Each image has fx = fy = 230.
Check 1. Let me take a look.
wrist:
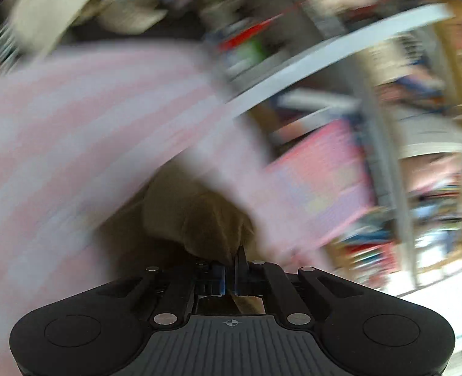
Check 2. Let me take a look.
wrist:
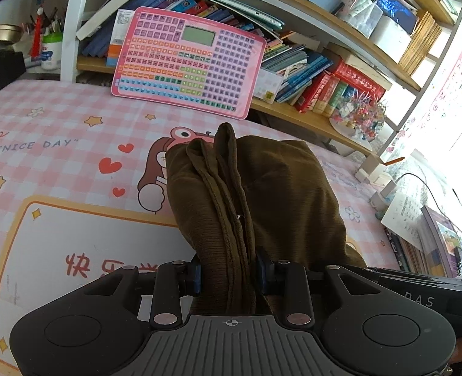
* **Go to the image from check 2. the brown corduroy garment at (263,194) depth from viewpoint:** 17.3 centimetres
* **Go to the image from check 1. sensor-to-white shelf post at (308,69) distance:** 42.3 centimetres
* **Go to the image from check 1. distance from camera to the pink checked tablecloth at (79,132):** 18.0 centimetres
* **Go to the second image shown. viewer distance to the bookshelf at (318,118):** 65.6 centimetres
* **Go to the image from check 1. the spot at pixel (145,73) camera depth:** 29.2 centimetres
